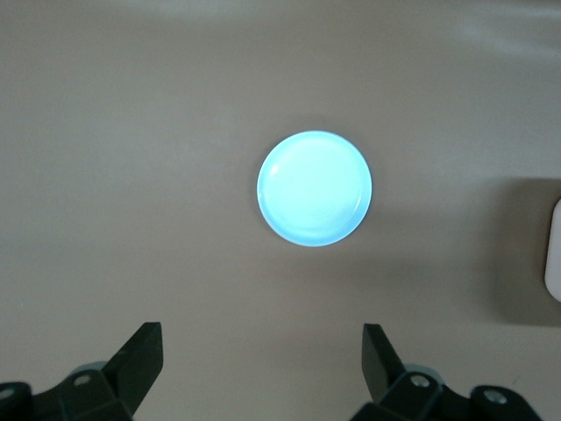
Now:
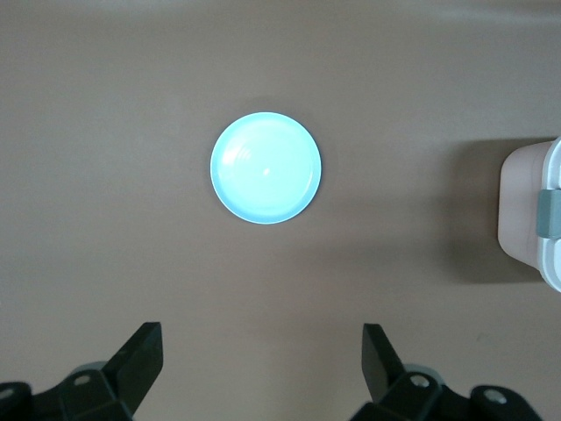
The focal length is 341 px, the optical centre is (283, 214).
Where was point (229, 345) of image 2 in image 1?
[256, 366]
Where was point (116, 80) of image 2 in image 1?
[168, 85]
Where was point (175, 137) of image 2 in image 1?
[223, 148]
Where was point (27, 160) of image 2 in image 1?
[68, 159]
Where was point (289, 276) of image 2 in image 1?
[326, 301]
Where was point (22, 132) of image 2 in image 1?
[66, 129]
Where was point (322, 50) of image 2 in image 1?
[381, 73]
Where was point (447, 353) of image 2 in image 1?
hidden
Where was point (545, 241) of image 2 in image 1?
out of view
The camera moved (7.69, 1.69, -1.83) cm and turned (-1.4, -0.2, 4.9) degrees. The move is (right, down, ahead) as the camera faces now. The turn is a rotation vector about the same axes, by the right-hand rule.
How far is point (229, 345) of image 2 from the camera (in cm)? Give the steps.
Match in image 1: (256, 366)
Lens distortion: small
Without the rotation = (256, 366) rotated by (1.4, 0.2, -4.9) degrees = (270, 358)
Shift in x = 270 - 229 = 41 px
Pixels from centre = 270 - 283 = -13 px
Depth = (focal length × move right - pixels from centre × move ahead) / shift = (341 × 7.69 - (-13) × (-1.83)) / 41 = (2622.29 - 23.79) / 41 = 2598.5 / 41 = 63.4 cm
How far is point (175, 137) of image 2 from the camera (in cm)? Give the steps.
Match in image 1: (223, 148)
Lens distortion: small
Without the rotation = (223, 148) rotated by (1.4, 0.2, -4.9) degrees = (218, 145)
Shift in x = 218 - 175 = 43 px
Pixels from centre = 218 - 283 = -65 px
Depth = (focal length × move right - pixels from centre × move ahead) / shift = (341 × 7.69 - (-65) × (-1.83)) / 43 = (2622.29 - 118.95) / 43 = 2503.34 / 43 = 58.2 cm
